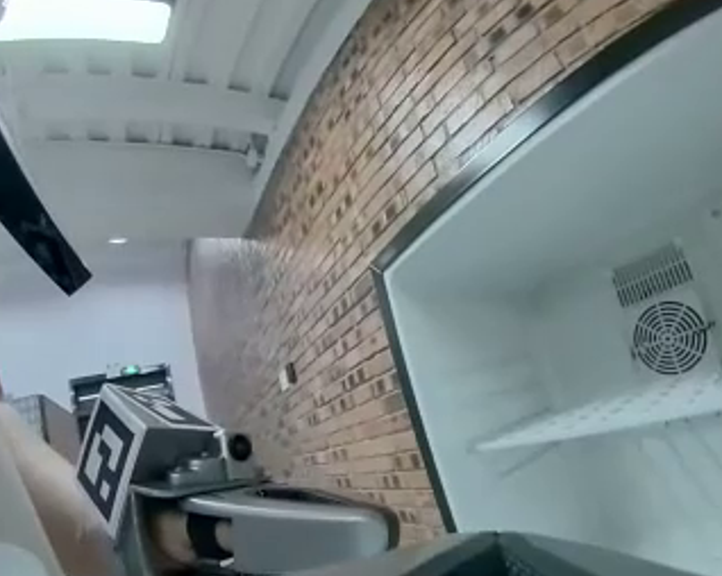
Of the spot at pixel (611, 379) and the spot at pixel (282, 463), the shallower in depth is the spot at pixel (611, 379).
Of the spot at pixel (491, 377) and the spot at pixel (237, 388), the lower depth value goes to the spot at pixel (491, 377).
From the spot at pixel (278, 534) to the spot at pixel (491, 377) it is 28.5 centimetres.
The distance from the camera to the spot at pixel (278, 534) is 12.7 centimetres.
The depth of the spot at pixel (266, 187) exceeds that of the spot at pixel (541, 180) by 175.5 centimetres.
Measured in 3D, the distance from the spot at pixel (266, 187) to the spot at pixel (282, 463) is 156.5 centimetres.
